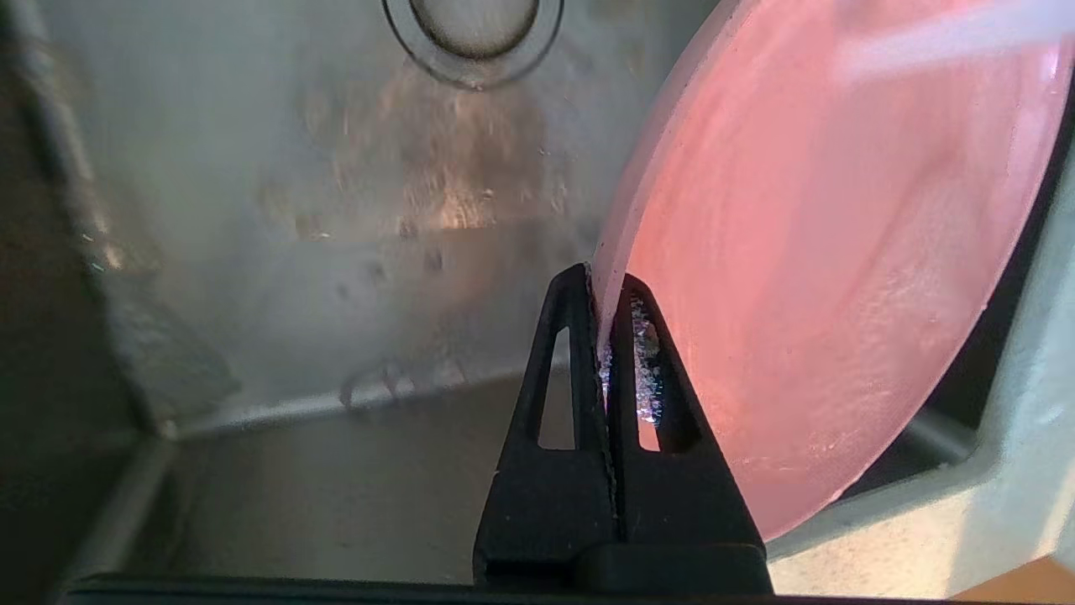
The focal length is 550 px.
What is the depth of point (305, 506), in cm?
33.8
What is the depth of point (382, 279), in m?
0.382
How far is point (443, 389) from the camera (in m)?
0.424
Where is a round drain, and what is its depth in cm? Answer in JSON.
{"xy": [479, 40], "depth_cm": 35.7}
